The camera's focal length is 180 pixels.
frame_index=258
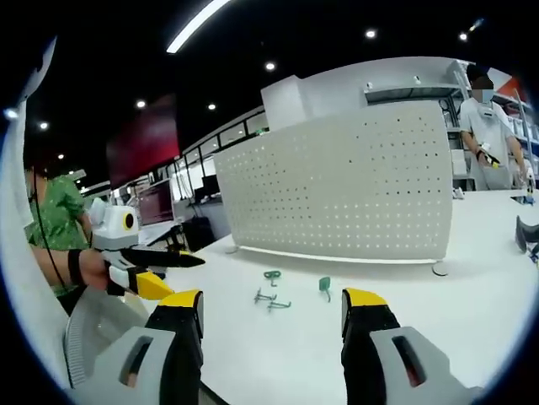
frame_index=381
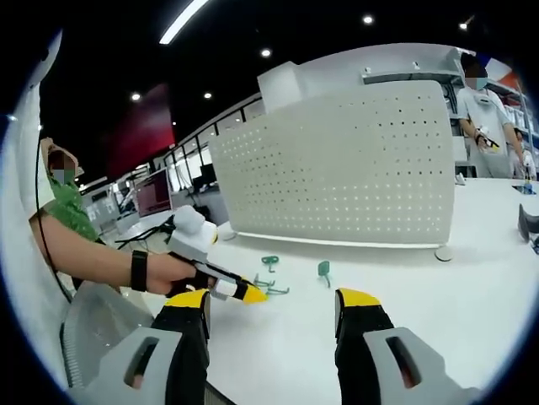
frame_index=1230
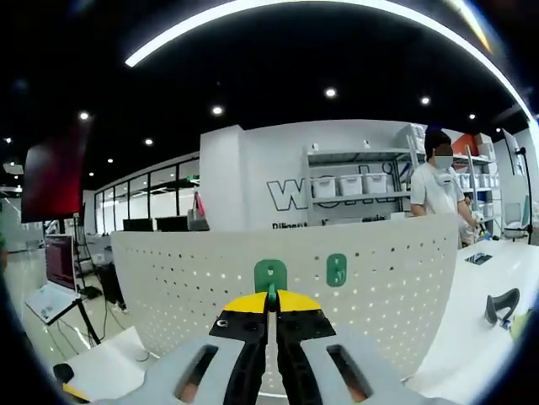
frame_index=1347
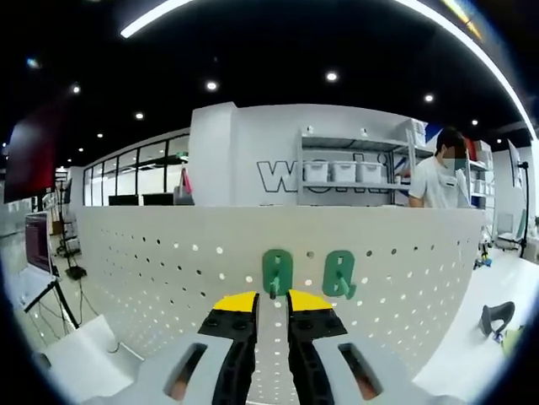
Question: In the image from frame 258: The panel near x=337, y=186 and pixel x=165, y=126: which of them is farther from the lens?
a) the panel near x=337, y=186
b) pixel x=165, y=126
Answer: b

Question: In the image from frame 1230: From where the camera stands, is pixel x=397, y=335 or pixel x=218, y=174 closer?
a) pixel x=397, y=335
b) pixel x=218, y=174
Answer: a

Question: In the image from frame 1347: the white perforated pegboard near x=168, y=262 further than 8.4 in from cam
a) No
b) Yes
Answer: a

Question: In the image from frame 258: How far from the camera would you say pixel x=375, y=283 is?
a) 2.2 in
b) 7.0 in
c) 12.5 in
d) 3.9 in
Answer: c

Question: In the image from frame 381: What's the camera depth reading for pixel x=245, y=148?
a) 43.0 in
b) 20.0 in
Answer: b

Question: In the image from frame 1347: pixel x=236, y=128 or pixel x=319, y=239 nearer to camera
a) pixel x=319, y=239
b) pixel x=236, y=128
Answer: a

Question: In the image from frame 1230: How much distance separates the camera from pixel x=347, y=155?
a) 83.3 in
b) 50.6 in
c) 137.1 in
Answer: a

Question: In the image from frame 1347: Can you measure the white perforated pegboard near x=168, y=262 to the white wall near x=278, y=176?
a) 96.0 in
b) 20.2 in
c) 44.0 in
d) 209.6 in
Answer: a

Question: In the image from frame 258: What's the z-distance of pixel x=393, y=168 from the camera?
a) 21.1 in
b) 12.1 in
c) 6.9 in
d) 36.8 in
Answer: b

